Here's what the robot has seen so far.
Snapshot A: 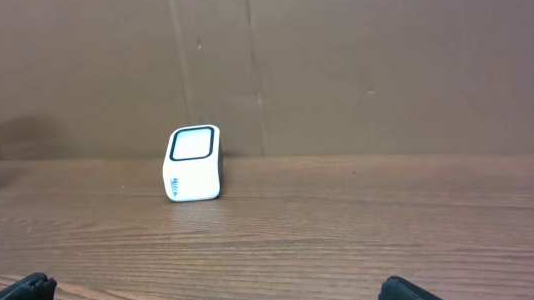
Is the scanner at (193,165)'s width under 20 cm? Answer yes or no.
yes
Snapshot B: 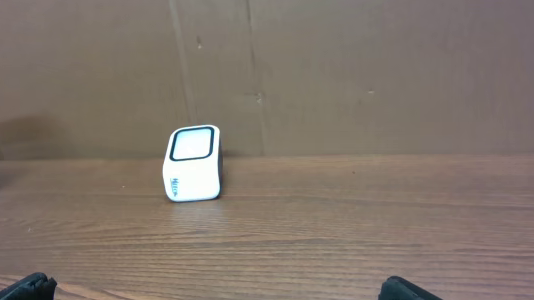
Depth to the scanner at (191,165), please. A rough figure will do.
roughly 51 cm
